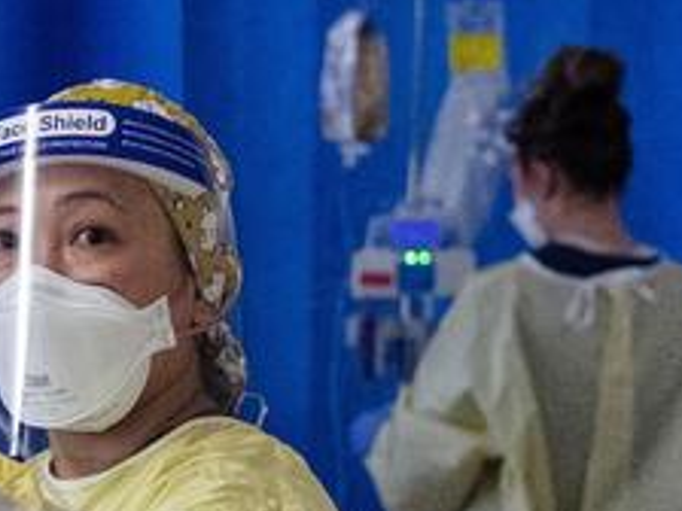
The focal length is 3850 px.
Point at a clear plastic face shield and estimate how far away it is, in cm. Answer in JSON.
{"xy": [86, 263], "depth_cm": 338.5}
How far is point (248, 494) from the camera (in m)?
3.218
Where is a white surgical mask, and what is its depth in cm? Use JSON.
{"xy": [68, 348], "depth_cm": 335.8}
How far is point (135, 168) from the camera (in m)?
3.356
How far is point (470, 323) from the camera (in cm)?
513.1
